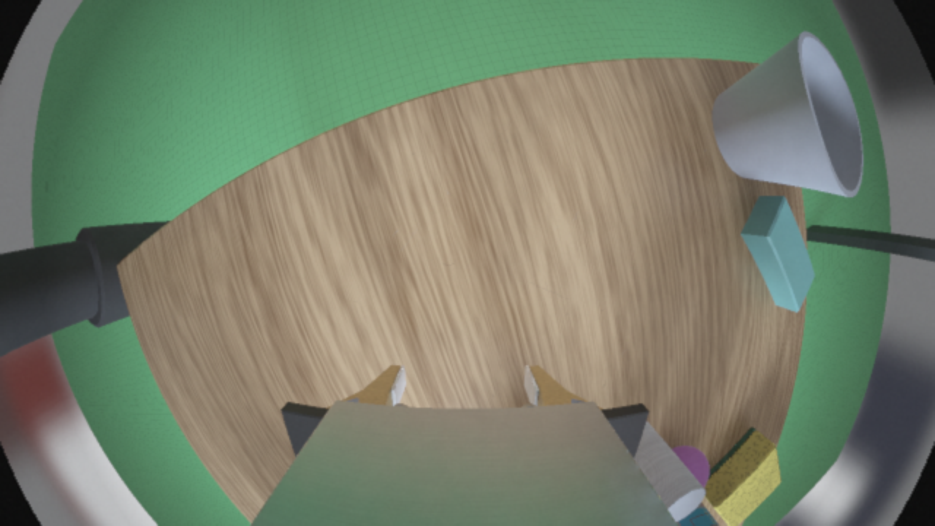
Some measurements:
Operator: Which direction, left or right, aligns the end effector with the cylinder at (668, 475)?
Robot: right
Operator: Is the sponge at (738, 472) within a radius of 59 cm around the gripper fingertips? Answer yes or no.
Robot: yes
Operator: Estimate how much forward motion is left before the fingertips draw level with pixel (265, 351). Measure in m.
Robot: 0.018 m
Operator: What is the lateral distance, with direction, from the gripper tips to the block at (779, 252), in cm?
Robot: right 18.7 cm
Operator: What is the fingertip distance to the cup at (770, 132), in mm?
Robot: 187 mm
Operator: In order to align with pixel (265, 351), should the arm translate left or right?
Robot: left
